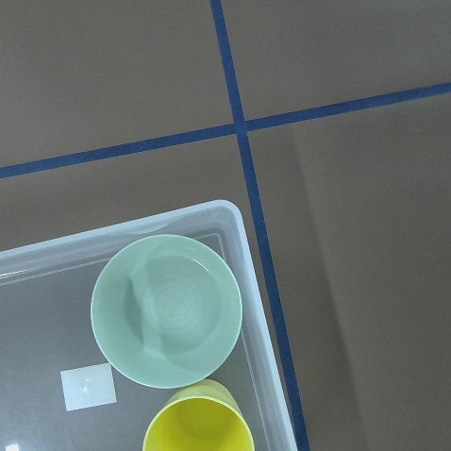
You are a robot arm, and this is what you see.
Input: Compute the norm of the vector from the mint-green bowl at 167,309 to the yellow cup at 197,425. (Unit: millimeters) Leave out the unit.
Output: 101
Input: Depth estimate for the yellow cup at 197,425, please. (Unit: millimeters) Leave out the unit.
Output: 378
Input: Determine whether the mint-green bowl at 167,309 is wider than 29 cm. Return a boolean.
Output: false
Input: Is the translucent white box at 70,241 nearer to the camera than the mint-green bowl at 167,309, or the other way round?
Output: translucent white box
